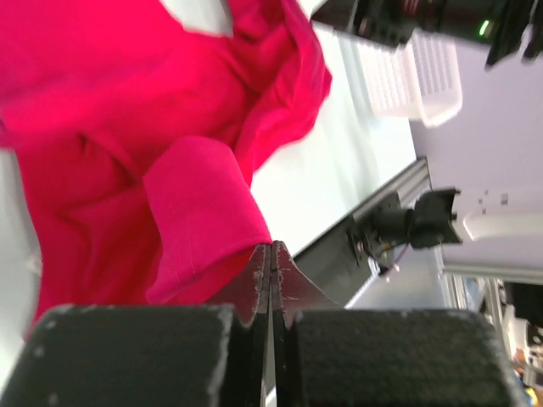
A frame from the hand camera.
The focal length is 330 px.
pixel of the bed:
not in view
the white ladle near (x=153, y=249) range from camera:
no white ladle visible
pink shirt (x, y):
(x=127, y=110)
